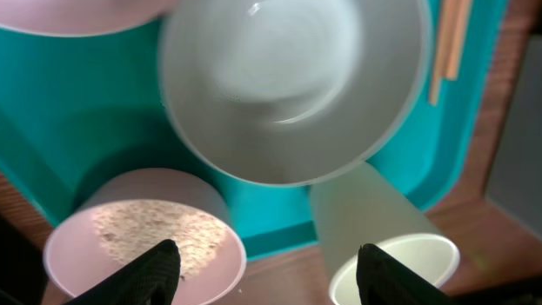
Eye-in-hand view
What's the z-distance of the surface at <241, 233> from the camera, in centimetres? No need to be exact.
About 25 cm.
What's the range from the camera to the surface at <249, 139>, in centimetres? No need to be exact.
I'd say 18 cm.
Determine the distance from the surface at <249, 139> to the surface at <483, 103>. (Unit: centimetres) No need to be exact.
About 18 cm apart.
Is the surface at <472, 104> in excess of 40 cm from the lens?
No.
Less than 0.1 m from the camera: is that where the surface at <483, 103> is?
No.
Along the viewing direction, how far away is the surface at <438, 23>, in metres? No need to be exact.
Estimated at 0.17 m.
